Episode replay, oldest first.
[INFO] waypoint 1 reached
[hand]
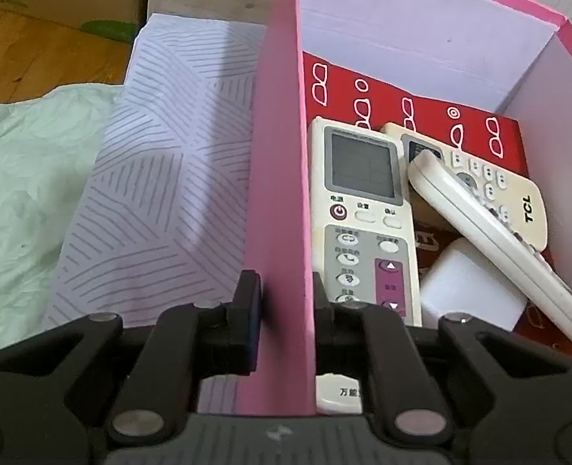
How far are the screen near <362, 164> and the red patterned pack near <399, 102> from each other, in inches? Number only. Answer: 4.1
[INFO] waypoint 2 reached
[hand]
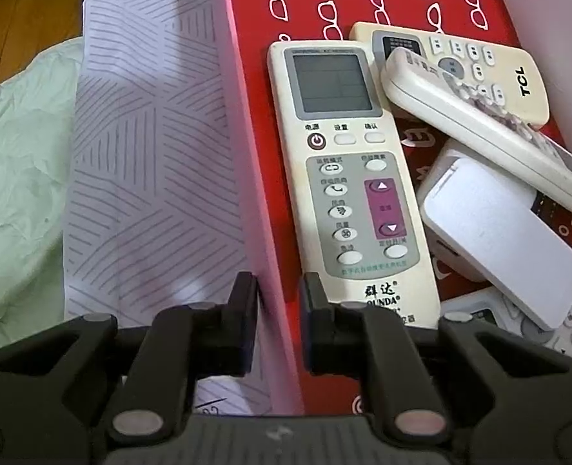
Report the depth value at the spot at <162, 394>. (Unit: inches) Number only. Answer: 2.7
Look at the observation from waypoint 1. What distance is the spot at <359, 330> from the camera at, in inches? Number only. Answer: 4.0
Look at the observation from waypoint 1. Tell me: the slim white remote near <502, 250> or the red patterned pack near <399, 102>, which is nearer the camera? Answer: slim white remote
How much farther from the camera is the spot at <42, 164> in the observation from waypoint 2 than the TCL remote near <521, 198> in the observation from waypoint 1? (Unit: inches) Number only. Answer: 12.0
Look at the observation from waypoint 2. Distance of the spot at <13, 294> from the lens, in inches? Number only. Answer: 20.7
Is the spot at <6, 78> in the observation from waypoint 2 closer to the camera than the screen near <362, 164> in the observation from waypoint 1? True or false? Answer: False
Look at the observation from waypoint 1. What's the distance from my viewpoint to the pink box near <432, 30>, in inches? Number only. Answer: 11.6
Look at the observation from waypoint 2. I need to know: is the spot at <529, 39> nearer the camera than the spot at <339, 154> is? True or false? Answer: False
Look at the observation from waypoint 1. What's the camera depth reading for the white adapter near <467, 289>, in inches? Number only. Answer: 8.6
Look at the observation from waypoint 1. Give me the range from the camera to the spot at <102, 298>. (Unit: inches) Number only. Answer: 8.4
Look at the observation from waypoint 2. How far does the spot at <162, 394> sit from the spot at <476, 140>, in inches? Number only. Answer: 7.2
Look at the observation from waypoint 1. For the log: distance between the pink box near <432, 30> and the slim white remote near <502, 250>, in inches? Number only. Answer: 6.4
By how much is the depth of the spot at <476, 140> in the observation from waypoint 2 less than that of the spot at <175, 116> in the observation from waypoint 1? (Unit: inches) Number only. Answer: 3.1
